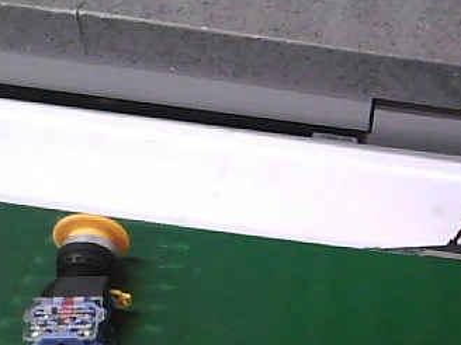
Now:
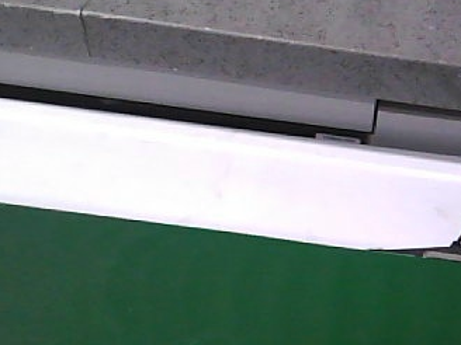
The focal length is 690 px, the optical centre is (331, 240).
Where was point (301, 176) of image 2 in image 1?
[298, 175]
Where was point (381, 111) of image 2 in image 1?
[378, 110]
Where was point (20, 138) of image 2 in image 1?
[17, 137]
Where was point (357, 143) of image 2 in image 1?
[354, 142]
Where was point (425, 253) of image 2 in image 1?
[422, 251]
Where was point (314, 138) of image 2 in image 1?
[310, 137]
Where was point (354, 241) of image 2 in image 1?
[352, 240]
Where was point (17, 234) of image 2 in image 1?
[14, 234]
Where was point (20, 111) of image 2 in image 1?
[17, 111]
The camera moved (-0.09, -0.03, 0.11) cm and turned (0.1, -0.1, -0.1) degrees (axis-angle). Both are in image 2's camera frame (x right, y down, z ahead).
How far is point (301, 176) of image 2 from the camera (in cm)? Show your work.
In image 1: (298, 175)
Lens distortion: small
Without the rotation = (298, 175) rotated by (-0.1, 0.1, 0.1) degrees = (299, 176)
Shift in x = 299 - 301 = -2 px, too small to triangulate
Depth by eye ≈ 54.4 cm
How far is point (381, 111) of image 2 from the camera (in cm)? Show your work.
In image 1: (378, 110)
Lens distortion: small
Without the rotation = (378, 110) rotated by (-0.1, 0.1, 0.1) degrees = (379, 111)
Shift in x = 379 - 381 = -2 px, too small to triangulate
Depth by eye ≈ 55.9 cm
